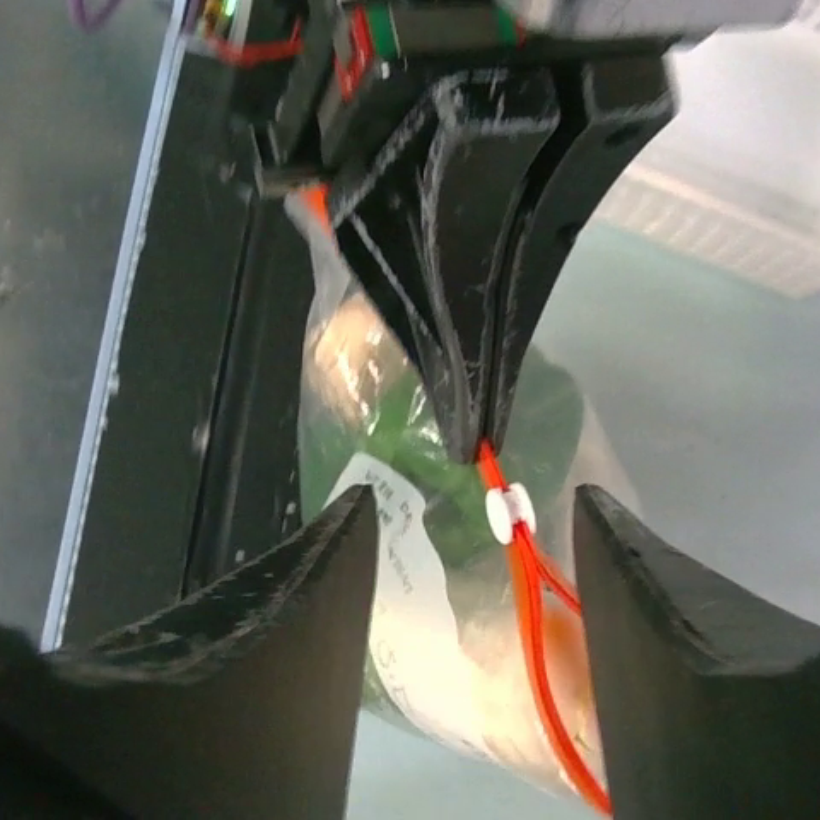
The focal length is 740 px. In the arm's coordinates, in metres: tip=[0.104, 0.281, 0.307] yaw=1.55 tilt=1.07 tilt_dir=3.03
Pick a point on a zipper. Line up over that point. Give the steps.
Zipper: at (538, 598)
Spot straight below the gripper: (437, 514)
Offset right in the picture ~ 0.023 m
Offset up in the picture ~ -0.024 m
Picture right, in the arm's axes = (cos(yaw), sin(yaw)) = (cos(1.55), sin(1.55)) = (0.021, 1.000)
Picture up, in the arm's axes = (-sin(yaw), cos(yaw)) = (-1.000, 0.021)
Move = offset right * picture right + offset up * picture up = 0.023 * (0.021, 1.000) + (-0.024) * (-1.000, 0.021) = (0.024, 0.022) m
Target = tip + move = (0.104, 0.281) + (0.024, 0.022) = (0.128, 0.303) m
Length of the move = sqrt(0.024**2 + 0.022**2) = 0.033 m
Lined up to begin with (within 0.02 m)? 0.033 >= 0.02, so no
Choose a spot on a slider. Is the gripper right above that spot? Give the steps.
Slider: at (508, 509)
Spot straight below the gripper: (437, 514)
Offset right in the picture ~ 0.016 m
Offset up in the picture ~ -0.001 m
Picture right, in the arm's axes = (cos(yaw), sin(yaw)) = (cos(1.55), sin(1.55)) = (0.021, 1.000)
Picture up, in the arm's axes = (-sin(yaw), cos(yaw)) = (-1.000, 0.021)
Move = offset right * picture right + offset up * picture up = 0.016 * (0.021, 1.000) + (-0.001) * (-1.000, 0.021) = (0.001, 0.016) m
Target = tip + move = (0.104, 0.281) + (0.001, 0.016) = (0.105, 0.297) m
Length of the move = sqrt(0.001**2 + 0.016**2) = 0.016 m
Lined up (within 0.02 m)? 0.016 < 0.02, so yes
